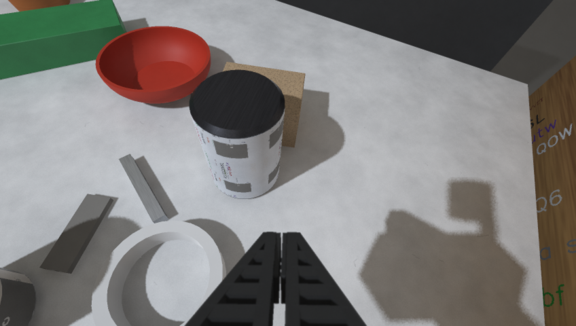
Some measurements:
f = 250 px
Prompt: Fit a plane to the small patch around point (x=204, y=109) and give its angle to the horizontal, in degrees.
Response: about 0°

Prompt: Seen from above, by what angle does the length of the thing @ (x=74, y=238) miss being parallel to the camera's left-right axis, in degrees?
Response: about 82°

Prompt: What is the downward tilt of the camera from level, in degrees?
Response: about 57°

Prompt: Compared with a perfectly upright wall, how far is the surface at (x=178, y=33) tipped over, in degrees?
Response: about 7°

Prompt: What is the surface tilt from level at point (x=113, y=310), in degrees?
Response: about 90°

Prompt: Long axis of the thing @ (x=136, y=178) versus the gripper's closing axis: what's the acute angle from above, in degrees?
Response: about 51°

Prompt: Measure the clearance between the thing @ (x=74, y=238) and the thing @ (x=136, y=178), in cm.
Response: about 2.3 cm

